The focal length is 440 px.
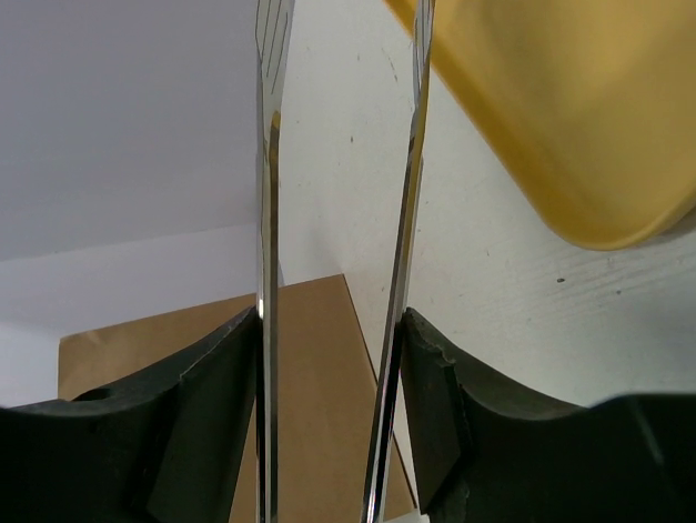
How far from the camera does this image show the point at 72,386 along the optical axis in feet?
1.404

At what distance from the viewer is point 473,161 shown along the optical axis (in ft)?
0.746

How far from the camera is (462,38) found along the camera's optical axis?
0.699 ft

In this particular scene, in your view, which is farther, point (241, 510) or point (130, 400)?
point (241, 510)

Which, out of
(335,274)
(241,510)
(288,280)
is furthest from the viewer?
(288,280)

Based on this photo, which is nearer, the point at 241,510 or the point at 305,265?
the point at 241,510

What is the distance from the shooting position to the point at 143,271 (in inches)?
41.75

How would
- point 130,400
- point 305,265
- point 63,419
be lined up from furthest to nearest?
point 305,265
point 130,400
point 63,419

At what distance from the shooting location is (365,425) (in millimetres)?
436

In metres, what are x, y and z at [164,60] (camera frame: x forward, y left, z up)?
(0.560, 0.236, 0.259)

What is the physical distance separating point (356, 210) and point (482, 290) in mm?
210

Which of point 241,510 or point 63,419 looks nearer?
point 63,419

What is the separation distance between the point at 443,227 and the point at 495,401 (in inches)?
8.19

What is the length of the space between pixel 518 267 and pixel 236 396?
0.149m

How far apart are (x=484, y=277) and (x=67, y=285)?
1.063m

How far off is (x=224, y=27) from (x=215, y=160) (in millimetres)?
331

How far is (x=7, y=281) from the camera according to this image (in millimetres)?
977

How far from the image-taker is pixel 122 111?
24.91 inches

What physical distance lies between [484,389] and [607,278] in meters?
0.108

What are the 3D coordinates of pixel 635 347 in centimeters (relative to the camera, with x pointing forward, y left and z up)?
(15.2, -10.2, -3.0)

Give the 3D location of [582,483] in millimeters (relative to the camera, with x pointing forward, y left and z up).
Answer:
(41, -22, -21)

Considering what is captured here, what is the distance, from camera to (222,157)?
824mm

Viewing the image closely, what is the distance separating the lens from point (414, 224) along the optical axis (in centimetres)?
30.0
